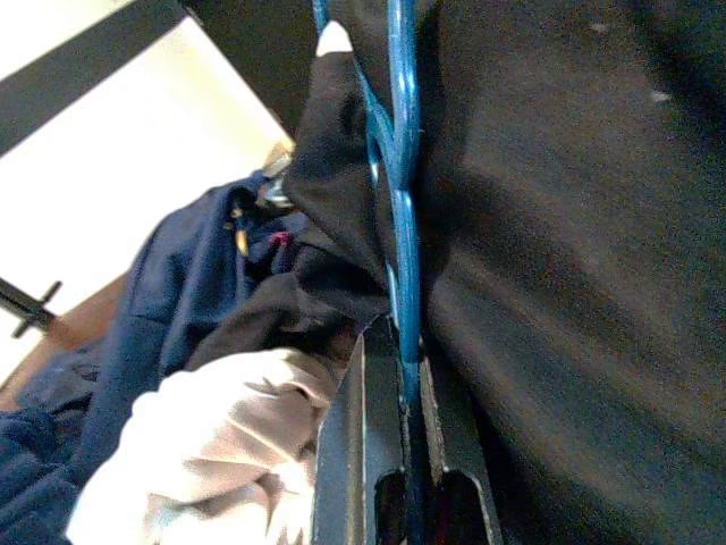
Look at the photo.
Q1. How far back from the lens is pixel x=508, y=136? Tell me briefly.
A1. From the lens, pixel x=508, y=136 is about 7.9 cm away.

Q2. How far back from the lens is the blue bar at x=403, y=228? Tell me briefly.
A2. From the lens, the blue bar at x=403, y=228 is about 8.5 cm away.

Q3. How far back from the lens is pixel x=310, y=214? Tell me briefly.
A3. From the lens, pixel x=310, y=214 is about 11.9 cm away.

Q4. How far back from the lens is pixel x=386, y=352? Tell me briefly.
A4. From the lens, pixel x=386, y=352 is about 8.6 cm away.

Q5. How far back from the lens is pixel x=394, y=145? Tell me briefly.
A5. From the lens, pixel x=394, y=145 is about 8.5 cm away.

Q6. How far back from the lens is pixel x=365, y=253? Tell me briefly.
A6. From the lens, pixel x=365, y=253 is about 10.8 cm away.

